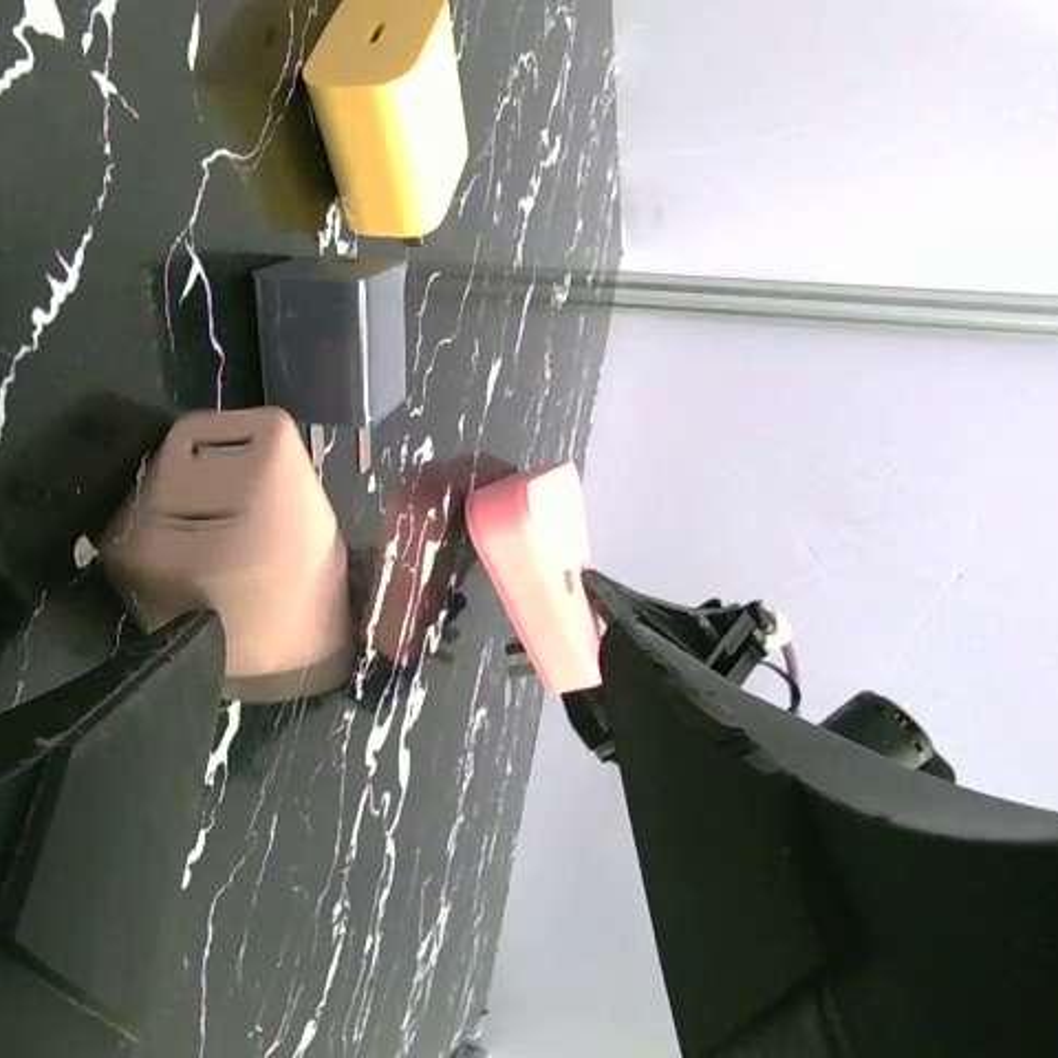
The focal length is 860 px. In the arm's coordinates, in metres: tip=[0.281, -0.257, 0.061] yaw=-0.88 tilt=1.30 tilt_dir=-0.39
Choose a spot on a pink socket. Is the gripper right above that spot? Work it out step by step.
Pink socket: pixel (525, 519)
Where the gripper would land: (282, 625)
Offset right in the picture ~ 0.227 m
Offset up in the picture ~ -0.063 m (measured in the arm's xy plane; from this camera angle, the point appears above the landing spot)
Picture right, in the arm's axes = (cos(yaw), sin(yaw)) = (cos(-0.88), sin(-0.88)) = (0.637, -0.771)
Picture up, in the arm's axes = (-sin(yaw), cos(yaw)) = (0.771, 0.637)
Move = offset right * picture right + offset up * picture up = 0.227 * (0.637, -0.771) + (-0.063) * (0.771, 0.637) = (0.096, -0.215) m
New position = tip + move = (0.281, -0.257) + (0.096, -0.215) = (0.377, -0.472) m
Distance to move = sqrt(0.096**2 + (-0.215)**2) = 0.235 m
Lined up (within 0.02 m)? 0.235 >= 0.02, so no
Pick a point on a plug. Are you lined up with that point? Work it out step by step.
Plug: pixel (329, 314)
Where the gripper would land: (282, 625)
Offset right in the picture ~ 0.047 m
Offset up in the picture ~ 0.048 m
Picture right, in the arm's axes = (cos(yaw), sin(yaw)) = (cos(-0.88), sin(-0.88)) = (0.637, -0.771)
Picture up, in the arm's axes = (-sin(yaw), cos(yaw)) = (0.771, 0.637)
Move = offset right * picture right + offset up * picture up = 0.047 * (0.637, -0.771) + 0.048 * (0.771, 0.637) = (0.067, -0.006) m
New position = tip + move = (0.281, -0.257) + (0.067, -0.006) = (0.348, -0.263) m
Distance to move = sqrt(0.067**2 + (-0.006)**2) = 0.067 m
Lined up (within 0.02 m)? 0.067 >= 0.02, so no
